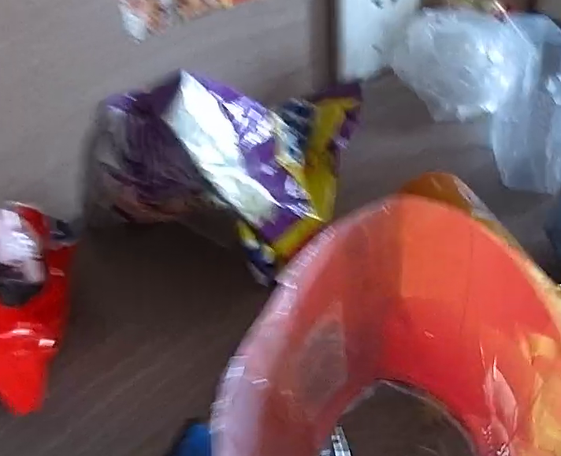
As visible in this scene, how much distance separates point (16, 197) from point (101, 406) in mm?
152

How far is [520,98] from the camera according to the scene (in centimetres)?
21.9

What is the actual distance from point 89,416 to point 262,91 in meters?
0.250

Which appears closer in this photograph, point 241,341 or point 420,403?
point 420,403

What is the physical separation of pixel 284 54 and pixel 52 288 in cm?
22.8

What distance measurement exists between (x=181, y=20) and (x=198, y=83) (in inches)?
4.40

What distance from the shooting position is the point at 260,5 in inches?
11.86

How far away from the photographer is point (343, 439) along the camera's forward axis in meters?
0.143

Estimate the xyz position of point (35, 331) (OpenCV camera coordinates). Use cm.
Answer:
(-9.9, 3.7, 17.4)

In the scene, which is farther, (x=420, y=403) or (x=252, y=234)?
(x=252, y=234)

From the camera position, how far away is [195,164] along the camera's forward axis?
0.634 ft

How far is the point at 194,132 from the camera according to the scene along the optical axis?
189 millimetres

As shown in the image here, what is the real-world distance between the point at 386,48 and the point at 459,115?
0.114 meters

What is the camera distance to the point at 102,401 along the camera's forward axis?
0.541 feet

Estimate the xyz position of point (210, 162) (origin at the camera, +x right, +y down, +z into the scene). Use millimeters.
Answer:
(-28, -26, 193)

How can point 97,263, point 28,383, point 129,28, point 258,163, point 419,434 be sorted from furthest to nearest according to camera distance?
point 129,28
point 97,263
point 258,163
point 28,383
point 419,434

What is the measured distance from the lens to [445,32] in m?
0.306

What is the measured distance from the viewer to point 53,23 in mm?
223

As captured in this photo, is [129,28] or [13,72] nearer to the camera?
[13,72]

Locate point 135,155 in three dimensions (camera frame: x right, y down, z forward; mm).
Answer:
(-64, -33, 208)

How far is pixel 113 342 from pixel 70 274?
0.180 ft

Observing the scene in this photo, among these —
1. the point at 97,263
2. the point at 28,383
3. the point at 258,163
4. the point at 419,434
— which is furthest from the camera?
the point at 97,263

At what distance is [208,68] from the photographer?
0.303 m
